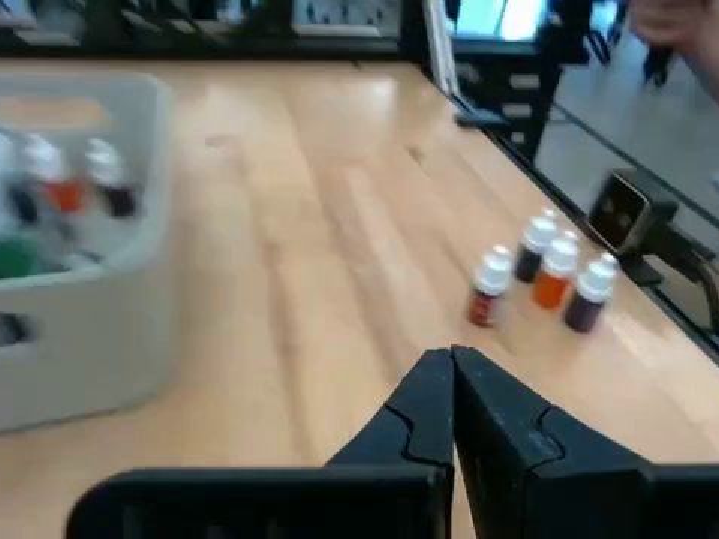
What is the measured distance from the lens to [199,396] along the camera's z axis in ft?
0.745

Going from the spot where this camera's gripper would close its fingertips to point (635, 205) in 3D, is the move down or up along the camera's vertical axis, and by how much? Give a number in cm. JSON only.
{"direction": "up", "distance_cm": 6.1}

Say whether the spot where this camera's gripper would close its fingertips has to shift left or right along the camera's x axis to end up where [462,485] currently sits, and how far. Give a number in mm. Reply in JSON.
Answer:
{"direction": "right", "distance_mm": 23}

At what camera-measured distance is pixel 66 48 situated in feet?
1.795

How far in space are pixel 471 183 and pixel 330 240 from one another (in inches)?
5.70

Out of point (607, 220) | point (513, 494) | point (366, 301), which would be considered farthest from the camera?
point (607, 220)

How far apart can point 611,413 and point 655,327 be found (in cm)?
8.2

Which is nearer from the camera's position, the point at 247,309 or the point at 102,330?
the point at 102,330

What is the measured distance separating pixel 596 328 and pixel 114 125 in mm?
320

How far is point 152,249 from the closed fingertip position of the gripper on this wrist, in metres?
0.125

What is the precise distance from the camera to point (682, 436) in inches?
8.65

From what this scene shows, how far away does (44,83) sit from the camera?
0.977ft

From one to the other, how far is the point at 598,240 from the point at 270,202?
0.773ft

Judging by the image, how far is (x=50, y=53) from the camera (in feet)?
1.793

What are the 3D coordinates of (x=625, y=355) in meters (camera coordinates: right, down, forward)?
(0.149, 0.048, 0.259)

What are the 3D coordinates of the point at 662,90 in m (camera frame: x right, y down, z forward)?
(2.181, -1.291, 3.306)

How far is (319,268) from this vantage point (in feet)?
0.991

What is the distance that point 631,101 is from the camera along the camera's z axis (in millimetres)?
3078

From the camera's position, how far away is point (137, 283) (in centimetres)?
18.2

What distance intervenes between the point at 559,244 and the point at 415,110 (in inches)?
11.98

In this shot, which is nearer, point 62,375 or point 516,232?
point 62,375

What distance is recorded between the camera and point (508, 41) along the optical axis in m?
0.680

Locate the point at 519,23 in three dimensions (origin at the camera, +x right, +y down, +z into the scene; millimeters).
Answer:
(232, -358, 687)

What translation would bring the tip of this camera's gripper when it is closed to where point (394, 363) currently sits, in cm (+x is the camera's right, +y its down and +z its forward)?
(-0.1, 2.8, 13.9)

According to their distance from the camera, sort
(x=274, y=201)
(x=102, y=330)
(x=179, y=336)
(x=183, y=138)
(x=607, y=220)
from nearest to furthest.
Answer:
(x=102, y=330) < (x=179, y=336) < (x=607, y=220) < (x=274, y=201) < (x=183, y=138)

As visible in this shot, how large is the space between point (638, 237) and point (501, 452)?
0.940 ft

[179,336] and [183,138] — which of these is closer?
[179,336]
